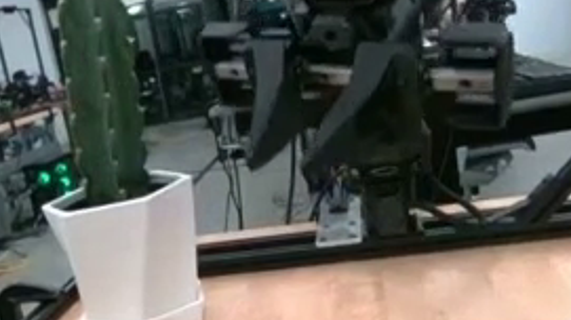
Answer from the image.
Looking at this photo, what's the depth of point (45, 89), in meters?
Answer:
around 5.081 meters
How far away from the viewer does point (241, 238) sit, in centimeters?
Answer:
around 84.7 centimeters
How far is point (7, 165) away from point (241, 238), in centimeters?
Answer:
around 423.3 centimeters
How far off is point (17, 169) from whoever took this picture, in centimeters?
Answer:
around 464.5 centimeters
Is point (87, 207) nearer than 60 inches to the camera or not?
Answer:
yes
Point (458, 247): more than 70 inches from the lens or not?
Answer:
no
